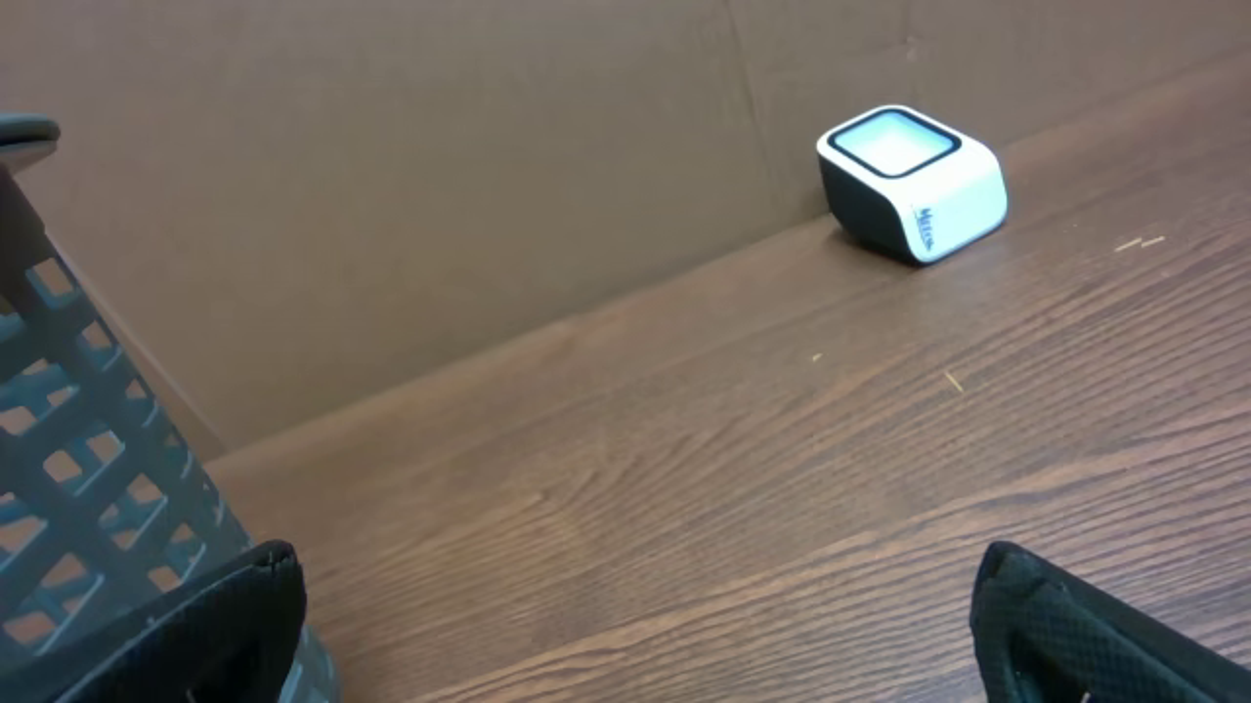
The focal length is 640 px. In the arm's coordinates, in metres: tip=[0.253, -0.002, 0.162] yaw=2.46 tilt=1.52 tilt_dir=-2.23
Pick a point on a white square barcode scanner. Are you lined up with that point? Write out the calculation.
White square barcode scanner: at (909, 174)
Spot straight below the gripper: below the picture
Gap right in the picture ~ 0.180 m
Gap up in the picture ~ 0.399 m
Picture right, in the arm's axes = (cos(yaw), sin(yaw)) = (cos(2.46), sin(2.46)) = (-0.777, 0.630)
Picture up, in the arm's axes = (-sin(yaw), cos(yaw)) = (-0.630, -0.777)
Move = gap right * picture right + gap up * picture up = 0.180 * (-0.777, 0.630) + 0.399 * (-0.630, -0.777) = (-0.391, -0.197) m
New position = tip + move = (0.253, -0.002) + (-0.391, -0.197) = (-0.138, -0.199) m
Distance to move = sqrt((-0.391)**2 + (-0.197)**2) = 0.438 m
Lined up (within 0.02 m)? 0.438 >= 0.02, so no
